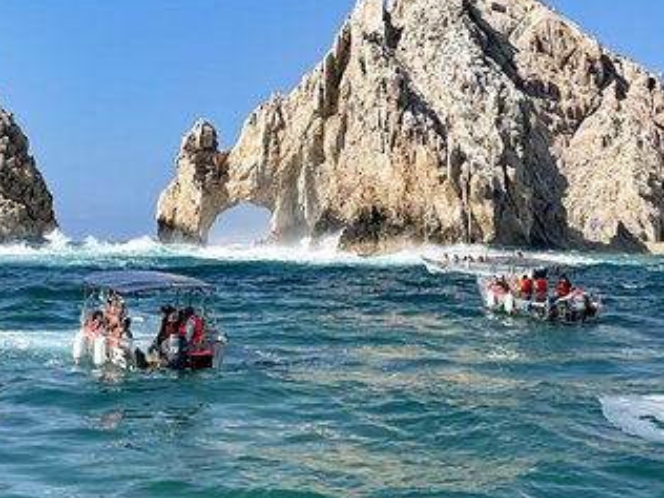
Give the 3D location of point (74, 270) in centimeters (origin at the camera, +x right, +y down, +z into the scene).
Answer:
(-1697, 139, 6473)

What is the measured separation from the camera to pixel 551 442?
1981cm

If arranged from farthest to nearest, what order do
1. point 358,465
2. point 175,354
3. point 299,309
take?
point 299,309 > point 175,354 > point 358,465

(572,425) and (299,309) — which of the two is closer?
(572,425)

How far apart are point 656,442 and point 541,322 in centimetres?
2052

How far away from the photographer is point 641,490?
1675 cm

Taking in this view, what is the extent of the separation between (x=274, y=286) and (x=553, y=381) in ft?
101

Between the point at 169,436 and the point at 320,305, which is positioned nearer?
the point at 169,436

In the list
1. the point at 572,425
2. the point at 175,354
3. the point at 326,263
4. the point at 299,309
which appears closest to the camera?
the point at 572,425

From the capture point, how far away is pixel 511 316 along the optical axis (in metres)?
42.7

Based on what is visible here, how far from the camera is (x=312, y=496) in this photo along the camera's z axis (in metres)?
15.2

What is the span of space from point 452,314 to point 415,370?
15511 mm

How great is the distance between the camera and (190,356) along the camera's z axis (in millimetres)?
26429

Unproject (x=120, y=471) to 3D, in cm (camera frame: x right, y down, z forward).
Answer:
(-348, 362, 1646)

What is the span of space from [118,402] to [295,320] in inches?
704

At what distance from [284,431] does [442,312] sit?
24.6 meters

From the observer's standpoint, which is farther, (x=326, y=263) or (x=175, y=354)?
(x=326, y=263)

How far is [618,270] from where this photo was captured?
248 ft

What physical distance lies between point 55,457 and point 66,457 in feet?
0.59

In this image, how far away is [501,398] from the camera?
2435cm

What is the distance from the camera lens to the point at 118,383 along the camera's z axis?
24.8 metres

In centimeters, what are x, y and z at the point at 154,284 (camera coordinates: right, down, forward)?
(-486, 97, 2702)

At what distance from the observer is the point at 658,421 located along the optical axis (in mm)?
22133
